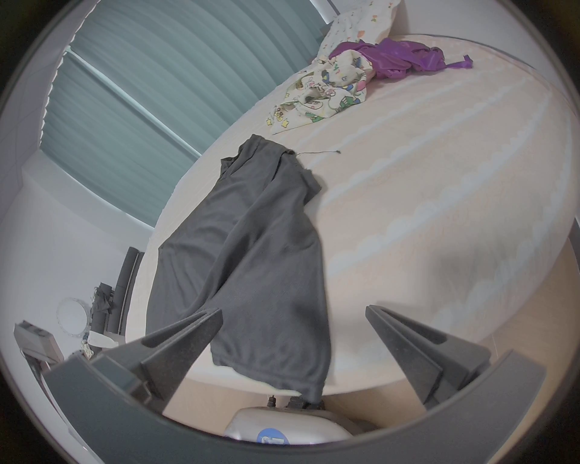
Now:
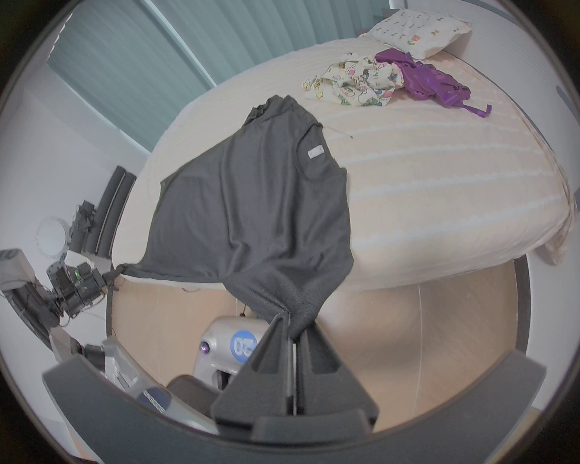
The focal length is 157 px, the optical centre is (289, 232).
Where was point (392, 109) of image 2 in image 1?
[375, 100]
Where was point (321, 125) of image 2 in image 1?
[293, 152]
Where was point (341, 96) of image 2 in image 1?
[308, 113]
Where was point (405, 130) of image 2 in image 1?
[405, 114]
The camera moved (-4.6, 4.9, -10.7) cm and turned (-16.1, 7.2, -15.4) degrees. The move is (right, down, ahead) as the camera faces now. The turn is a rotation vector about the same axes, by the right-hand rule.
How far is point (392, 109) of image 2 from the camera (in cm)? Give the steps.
Match in image 1: (375, 100)
Lens distortion: too large to triangulate
Estimated depth: about 27.0 cm
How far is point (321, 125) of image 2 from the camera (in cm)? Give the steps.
Match in image 1: (293, 152)
Lens distortion: too large to triangulate
Estimated depth: about 31.4 cm
